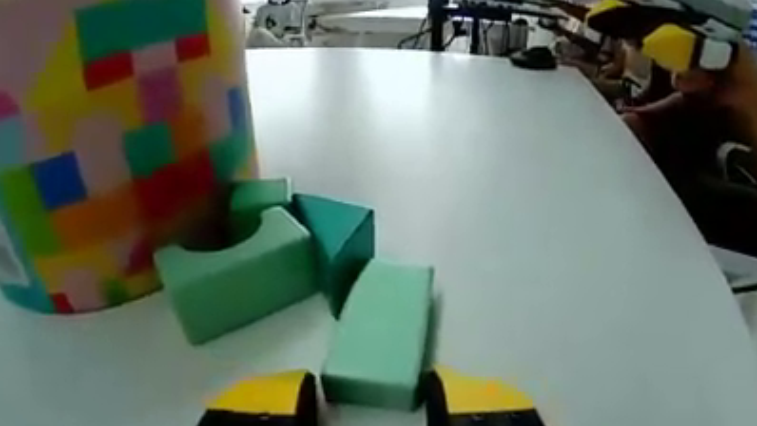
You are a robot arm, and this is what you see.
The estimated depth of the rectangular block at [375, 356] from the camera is 11.9 cm.
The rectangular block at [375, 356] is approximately 2.9 cm in width.
